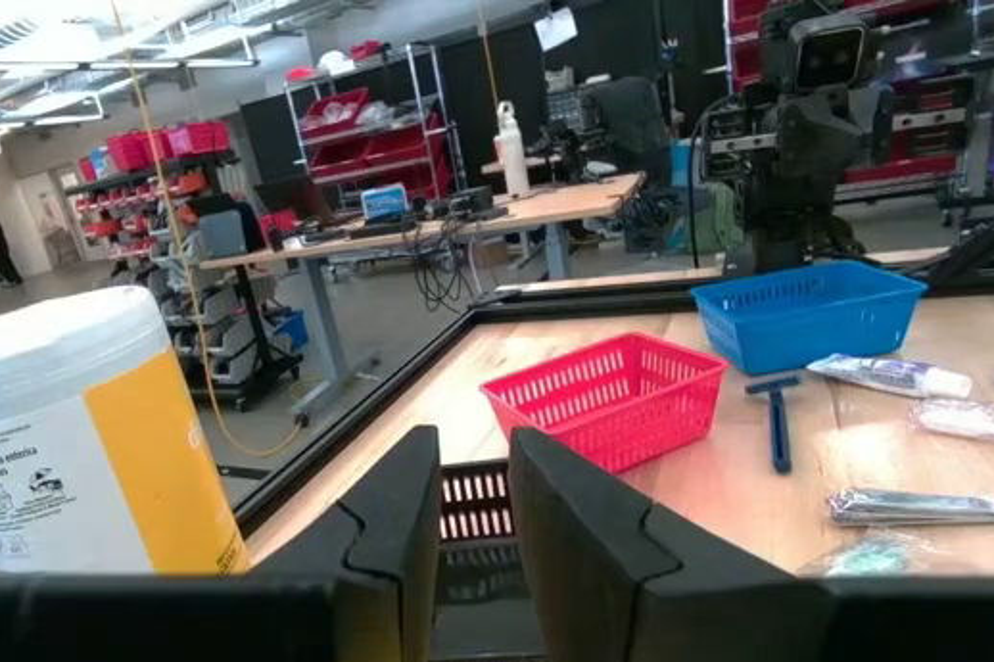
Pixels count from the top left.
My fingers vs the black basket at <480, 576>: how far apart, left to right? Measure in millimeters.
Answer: 25 millimeters right
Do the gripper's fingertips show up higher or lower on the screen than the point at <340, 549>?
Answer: higher
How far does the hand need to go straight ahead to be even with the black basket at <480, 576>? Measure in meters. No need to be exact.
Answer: 0.20 meters
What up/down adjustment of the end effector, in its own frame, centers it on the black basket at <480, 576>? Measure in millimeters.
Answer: 194 millimeters down
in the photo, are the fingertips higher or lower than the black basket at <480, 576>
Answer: higher
